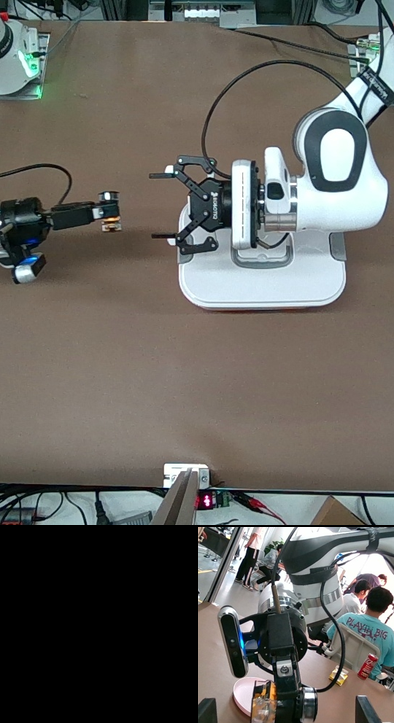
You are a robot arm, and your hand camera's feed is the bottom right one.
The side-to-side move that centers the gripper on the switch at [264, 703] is 5.0 centimeters to the left.
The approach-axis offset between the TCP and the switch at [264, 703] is 19.6 centimeters.
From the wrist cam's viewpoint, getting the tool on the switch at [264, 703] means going down.
